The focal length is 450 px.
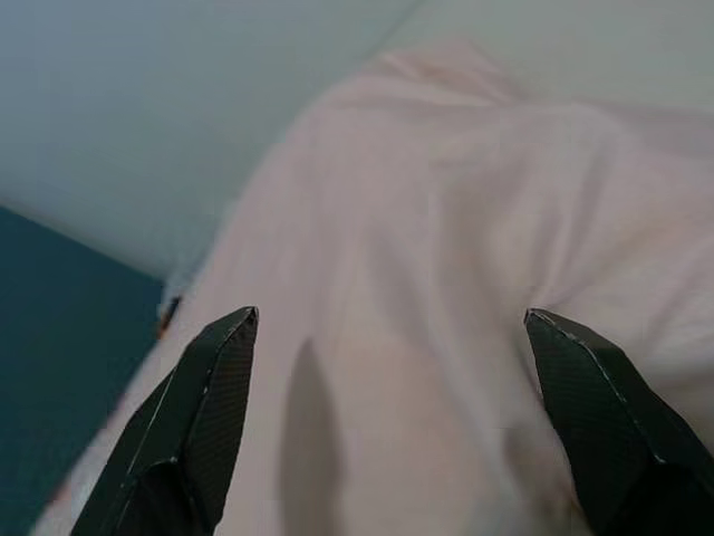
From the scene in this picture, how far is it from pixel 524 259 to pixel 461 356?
3.3cm

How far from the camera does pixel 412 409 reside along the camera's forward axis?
110 mm

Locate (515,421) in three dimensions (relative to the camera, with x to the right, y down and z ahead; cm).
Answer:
(3.2, 3.3, 9.3)

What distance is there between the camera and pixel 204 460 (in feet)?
0.245

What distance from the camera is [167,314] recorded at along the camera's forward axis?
2.930ft

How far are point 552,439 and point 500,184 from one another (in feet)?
0.236

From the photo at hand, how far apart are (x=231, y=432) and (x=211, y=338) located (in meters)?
0.019

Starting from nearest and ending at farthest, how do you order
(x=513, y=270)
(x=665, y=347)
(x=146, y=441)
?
(x=146, y=441) → (x=665, y=347) → (x=513, y=270)

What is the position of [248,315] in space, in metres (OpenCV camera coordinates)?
(-0.025, 0.012, 0.103)

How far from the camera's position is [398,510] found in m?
0.100

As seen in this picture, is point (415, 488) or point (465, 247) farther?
point (465, 247)

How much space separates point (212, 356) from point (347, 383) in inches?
1.96

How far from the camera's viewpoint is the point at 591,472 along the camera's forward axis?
8.1 centimetres

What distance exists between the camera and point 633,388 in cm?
7.7

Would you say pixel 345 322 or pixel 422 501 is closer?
pixel 422 501

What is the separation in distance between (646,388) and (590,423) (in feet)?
0.038

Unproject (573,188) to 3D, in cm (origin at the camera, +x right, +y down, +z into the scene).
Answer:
(5.8, -2.0, 12.2)

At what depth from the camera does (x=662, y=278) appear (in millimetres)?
100

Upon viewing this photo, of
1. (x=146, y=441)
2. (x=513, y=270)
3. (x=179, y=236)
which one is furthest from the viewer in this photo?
(x=179, y=236)

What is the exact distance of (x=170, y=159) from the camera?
870 mm

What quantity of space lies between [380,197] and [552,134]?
0.186 ft

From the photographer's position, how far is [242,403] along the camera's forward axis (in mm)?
96

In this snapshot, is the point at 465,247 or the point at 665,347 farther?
the point at 465,247
